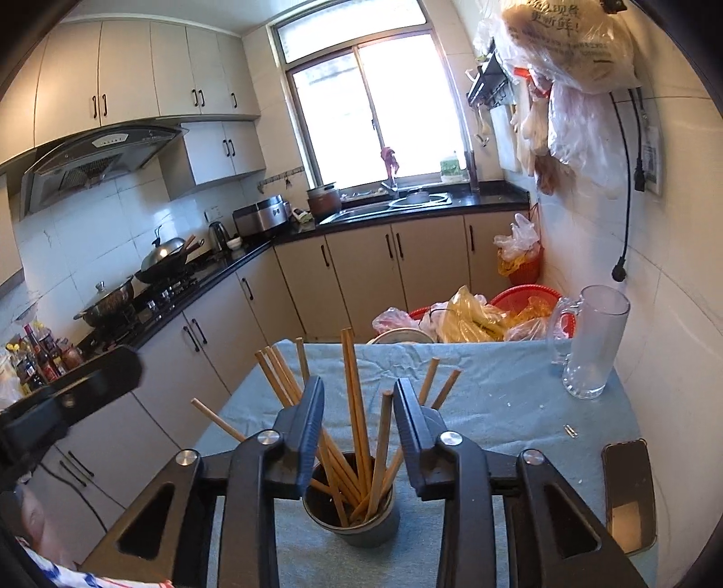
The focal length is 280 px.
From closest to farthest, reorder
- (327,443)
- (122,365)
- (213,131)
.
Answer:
(122,365)
(327,443)
(213,131)

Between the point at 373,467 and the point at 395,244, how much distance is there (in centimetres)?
126.5

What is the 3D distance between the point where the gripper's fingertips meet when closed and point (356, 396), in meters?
0.104

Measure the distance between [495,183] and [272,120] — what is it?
1652 mm

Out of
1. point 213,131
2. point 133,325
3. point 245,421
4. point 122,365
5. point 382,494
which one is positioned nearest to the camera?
point 122,365

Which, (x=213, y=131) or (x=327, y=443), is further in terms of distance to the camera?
(x=213, y=131)

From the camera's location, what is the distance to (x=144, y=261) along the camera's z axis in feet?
3.515

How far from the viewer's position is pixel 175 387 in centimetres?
92.5

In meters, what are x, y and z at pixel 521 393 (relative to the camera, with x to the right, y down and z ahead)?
(0.247, 0.122, 0.352)

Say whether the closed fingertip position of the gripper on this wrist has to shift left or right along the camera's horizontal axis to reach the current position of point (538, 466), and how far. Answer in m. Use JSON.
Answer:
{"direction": "right", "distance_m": 0.051}

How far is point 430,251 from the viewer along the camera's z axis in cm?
134.7

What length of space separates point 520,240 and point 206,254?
1.854m

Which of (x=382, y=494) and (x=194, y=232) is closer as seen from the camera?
(x=382, y=494)

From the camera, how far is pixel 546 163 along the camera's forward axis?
639 millimetres

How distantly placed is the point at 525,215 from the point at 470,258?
36.4 centimetres

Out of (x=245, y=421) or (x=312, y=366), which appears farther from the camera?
(x=312, y=366)

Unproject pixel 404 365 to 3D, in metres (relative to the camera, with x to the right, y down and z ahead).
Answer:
(0.084, 0.093, 0.479)

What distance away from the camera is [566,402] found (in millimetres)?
306

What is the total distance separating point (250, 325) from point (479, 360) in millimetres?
1233

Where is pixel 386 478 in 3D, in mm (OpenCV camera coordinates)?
(24, 138, 200)

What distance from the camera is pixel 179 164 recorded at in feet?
4.004

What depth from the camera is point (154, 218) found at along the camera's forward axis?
129.1 cm

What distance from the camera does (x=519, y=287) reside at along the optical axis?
779 mm

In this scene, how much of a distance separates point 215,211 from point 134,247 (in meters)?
0.740

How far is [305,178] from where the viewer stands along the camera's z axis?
1859 mm

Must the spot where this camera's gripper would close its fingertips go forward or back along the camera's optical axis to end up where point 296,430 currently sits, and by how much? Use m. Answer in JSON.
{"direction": "back", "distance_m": 0.047}

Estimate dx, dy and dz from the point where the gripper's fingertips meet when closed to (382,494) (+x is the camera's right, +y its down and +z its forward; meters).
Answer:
(0.021, 0.117, 0.069)
